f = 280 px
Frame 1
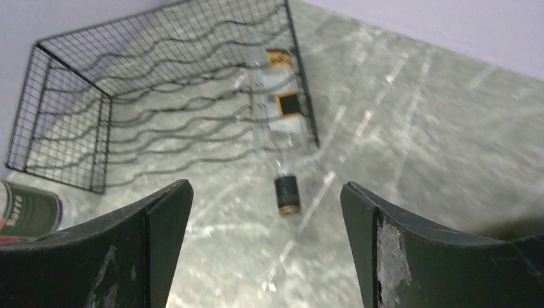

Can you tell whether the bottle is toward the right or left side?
left

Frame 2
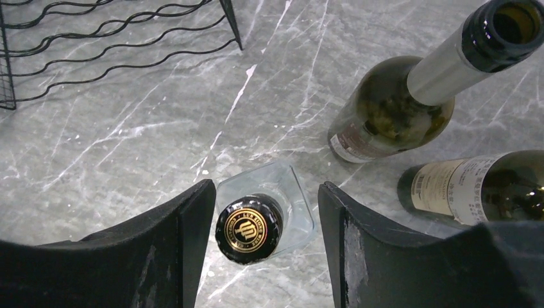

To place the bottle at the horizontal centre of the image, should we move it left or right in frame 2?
left

